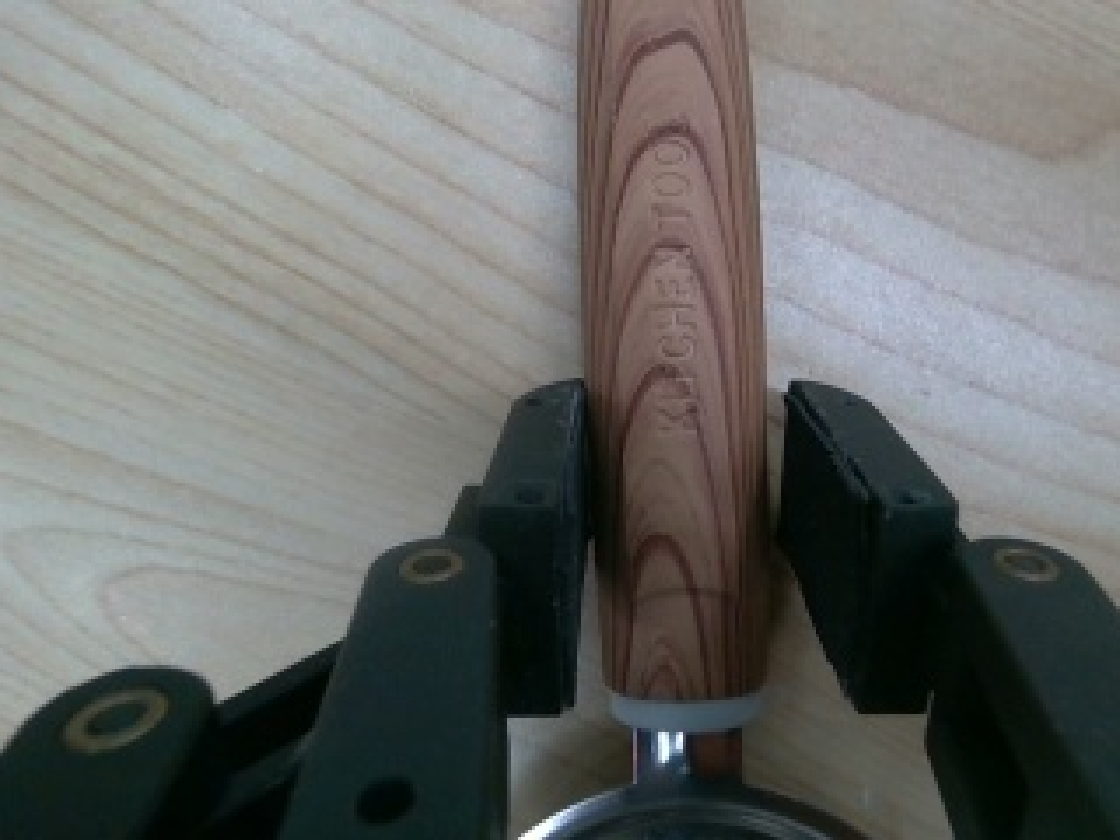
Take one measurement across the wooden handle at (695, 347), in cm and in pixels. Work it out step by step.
True size ≈ 2.0 cm
Edges: (589, 352), (760, 345)
Size in pixels = √((760 - 589)² + (352 - 345)²) = 171 px
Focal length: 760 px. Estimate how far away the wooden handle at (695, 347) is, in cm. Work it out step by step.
Distance = focal length × true size / size in pixels = 760 × 2.0 / 171 = 8.9 cm
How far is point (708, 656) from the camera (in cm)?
8.5
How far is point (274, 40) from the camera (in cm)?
10.8
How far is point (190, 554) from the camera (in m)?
0.111
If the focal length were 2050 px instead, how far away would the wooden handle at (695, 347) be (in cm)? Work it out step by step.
Distance = focal length × true size / size in pixels = 2050 × 2.0 / 171 = 24.0 cm
